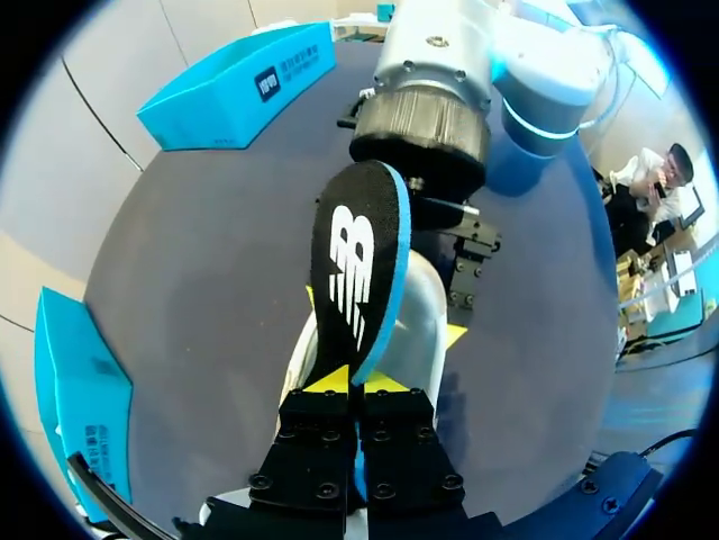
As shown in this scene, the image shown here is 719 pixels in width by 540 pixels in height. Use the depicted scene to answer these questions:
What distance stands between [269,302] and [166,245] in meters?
0.208

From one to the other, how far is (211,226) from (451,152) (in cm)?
29.9

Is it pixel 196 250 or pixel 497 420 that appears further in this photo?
pixel 196 250

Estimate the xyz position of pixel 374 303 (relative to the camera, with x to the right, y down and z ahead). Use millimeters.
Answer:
(6, 10, 83)

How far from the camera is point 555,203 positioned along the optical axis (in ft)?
0.821

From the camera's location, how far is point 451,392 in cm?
18.9

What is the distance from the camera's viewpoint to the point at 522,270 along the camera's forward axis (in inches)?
8.72

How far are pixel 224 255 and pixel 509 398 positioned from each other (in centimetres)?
35.1

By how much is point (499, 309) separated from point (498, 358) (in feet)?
0.162

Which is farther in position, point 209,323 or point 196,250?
point 196,250

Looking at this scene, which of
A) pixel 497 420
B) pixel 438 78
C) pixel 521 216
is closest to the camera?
pixel 438 78

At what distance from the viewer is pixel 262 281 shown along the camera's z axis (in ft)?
0.777

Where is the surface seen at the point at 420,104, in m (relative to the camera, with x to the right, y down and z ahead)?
(0.025, -0.068, 0.074)

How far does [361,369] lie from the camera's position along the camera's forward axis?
9.3 centimetres

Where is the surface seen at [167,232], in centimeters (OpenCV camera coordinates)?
(-29.1, -6.6, 27.5)

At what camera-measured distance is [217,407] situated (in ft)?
0.631

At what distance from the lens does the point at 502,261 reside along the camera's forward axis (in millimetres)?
227

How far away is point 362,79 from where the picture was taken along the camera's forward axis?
14.98 inches

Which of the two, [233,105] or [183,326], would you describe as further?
[233,105]

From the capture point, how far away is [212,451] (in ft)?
0.568

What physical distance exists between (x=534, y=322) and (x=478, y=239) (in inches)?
5.96

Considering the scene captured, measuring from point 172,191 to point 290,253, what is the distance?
0.291m

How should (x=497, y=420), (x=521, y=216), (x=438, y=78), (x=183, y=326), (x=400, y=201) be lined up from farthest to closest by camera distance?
(x=521, y=216) → (x=183, y=326) → (x=497, y=420) → (x=438, y=78) → (x=400, y=201)
